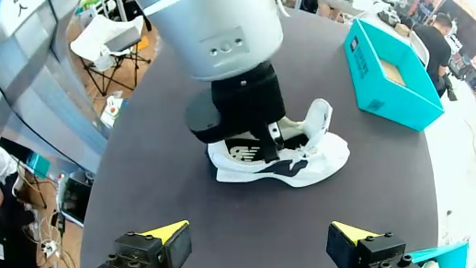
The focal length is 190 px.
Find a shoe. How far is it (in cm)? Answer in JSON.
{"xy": [313, 154], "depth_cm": 34.2}
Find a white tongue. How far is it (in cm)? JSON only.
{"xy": [315, 126], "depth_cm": 31.2}
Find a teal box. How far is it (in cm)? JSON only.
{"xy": [411, 105], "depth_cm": 43.0}
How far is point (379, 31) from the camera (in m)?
0.552
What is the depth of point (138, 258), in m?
0.061
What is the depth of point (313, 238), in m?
0.353
